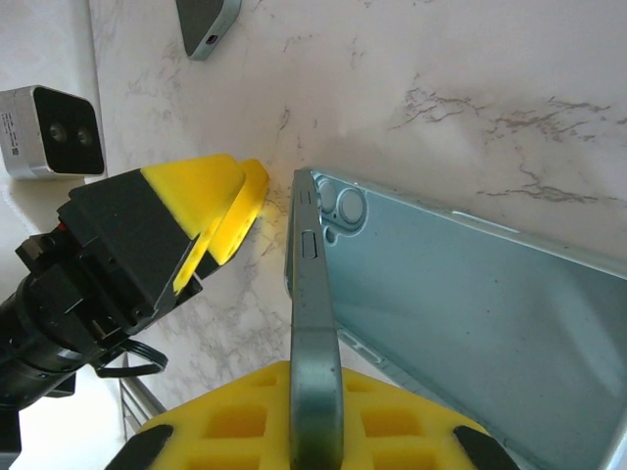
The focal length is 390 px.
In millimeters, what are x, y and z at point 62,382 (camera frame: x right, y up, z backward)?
(-144, -83, -220)

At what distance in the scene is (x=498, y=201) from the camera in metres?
0.125

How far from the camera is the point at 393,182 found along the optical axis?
0.517 ft

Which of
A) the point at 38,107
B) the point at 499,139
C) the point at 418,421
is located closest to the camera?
the point at 418,421

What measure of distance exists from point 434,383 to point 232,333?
17.8cm

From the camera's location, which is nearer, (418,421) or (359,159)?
(418,421)

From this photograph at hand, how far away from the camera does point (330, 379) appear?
6.3 cm

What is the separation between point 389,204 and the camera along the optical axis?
157 millimetres

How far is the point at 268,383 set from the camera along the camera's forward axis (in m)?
0.081

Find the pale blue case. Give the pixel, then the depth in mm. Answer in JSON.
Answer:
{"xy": [471, 324], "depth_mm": 135}

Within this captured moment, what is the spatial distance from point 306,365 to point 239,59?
0.227 metres

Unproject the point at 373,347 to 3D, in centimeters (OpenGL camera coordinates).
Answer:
(2.6, -4.8, -16.8)

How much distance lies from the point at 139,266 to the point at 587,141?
0.526ft

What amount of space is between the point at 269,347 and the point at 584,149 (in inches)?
7.89

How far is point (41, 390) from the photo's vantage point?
21.3cm

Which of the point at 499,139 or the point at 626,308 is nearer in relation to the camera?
the point at 626,308

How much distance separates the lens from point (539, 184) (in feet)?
0.376

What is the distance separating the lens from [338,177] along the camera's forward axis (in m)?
0.174
